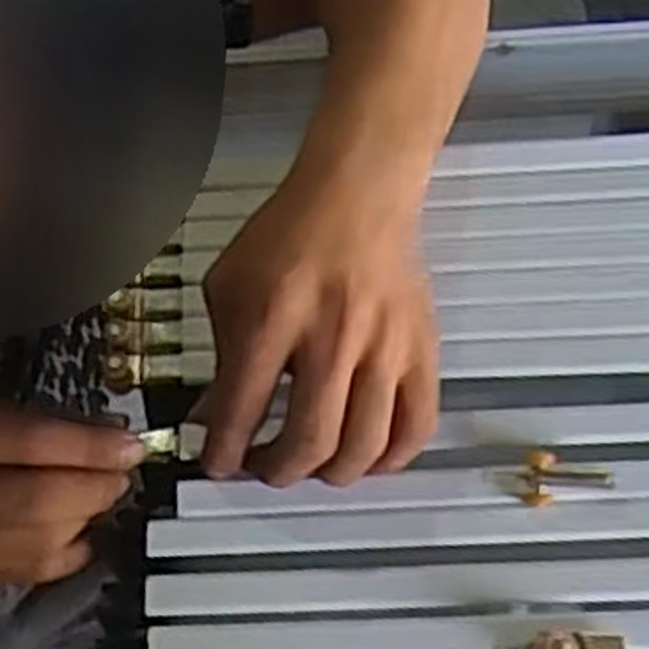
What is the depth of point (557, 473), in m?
0.452
